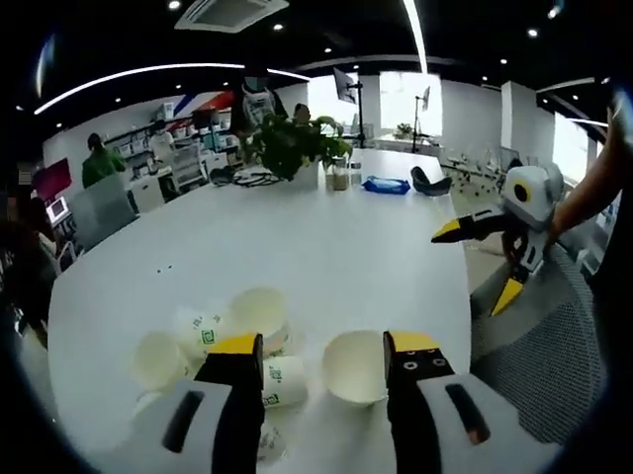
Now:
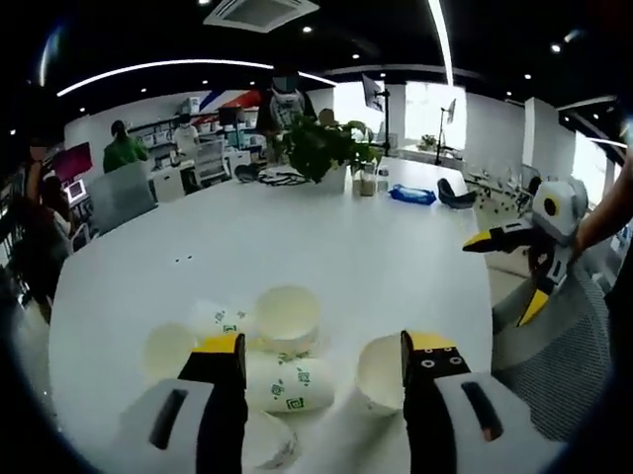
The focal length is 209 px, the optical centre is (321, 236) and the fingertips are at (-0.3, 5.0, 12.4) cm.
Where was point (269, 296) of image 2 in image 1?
[243, 298]
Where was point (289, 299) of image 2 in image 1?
[260, 300]
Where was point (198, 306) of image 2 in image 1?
[178, 314]
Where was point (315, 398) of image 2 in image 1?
[289, 394]
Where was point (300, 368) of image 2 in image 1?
[271, 366]
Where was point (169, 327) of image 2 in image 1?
[154, 336]
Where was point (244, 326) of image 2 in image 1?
[220, 329]
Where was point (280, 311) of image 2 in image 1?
[249, 313]
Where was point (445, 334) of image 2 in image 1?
[427, 332]
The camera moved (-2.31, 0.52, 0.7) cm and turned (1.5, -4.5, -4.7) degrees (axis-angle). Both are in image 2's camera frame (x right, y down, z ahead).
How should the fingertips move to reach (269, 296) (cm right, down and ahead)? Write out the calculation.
Match in image 1: (243, 298)
Lens distortion: too large to triangulate
Depth ~ 21.0 cm
Right of the camera ~ -5.5 cm
Down from the camera ~ 6.3 cm
From the fingertips = (right, down, depth) - fingertips = (-5.5, 6.3, 21.0) - (-0.3, 5.0, 12.4) = (-5.2, 1.3, 8.6) cm
Between the fingers? no
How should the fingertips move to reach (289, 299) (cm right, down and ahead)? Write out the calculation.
Match in image 1: (260, 300)
Lens distortion: too large to triangulate
Depth ~ 20.7 cm
Right of the camera ~ -3.3 cm
Down from the camera ~ 6.5 cm
From the fingertips = (right, down, depth) - fingertips = (-3.3, 6.5, 20.7) - (-0.3, 5.0, 12.4) = (-3.0, 1.5, 8.3) cm
Between the fingers? no
